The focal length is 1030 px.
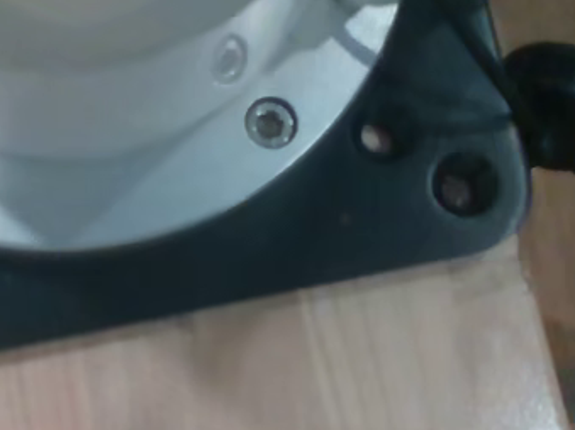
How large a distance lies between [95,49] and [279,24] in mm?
20

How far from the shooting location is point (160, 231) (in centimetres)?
16.0

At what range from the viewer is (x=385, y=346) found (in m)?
0.187

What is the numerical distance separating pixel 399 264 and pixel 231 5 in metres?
0.102

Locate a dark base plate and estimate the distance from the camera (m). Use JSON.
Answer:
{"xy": [158, 263], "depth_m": 0.160}

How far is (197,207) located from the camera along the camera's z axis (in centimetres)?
16.2

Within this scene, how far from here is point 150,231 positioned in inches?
6.30

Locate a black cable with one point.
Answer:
(574,93)

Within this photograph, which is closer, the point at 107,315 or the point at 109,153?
the point at 109,153

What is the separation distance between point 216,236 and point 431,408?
0.178ft

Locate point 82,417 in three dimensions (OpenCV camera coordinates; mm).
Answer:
(-35, 35, 175)

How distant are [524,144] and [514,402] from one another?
0.155 ft

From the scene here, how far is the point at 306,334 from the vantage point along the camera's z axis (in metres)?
0.185

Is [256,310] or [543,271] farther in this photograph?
[543,271]

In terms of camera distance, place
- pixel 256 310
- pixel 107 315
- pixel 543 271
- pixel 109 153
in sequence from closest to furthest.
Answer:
pixel 109 153 → pixel 107 315 → pixel 256 310 → pixel 543 271

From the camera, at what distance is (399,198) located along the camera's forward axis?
0.620ft

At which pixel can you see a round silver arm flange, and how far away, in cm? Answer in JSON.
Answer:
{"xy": [41, 70], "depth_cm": 9.7}

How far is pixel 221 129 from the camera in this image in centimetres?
13.5

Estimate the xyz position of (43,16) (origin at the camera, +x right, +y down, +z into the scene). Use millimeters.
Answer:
(-20, -16, 86)

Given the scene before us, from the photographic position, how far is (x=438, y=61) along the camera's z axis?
0.176m
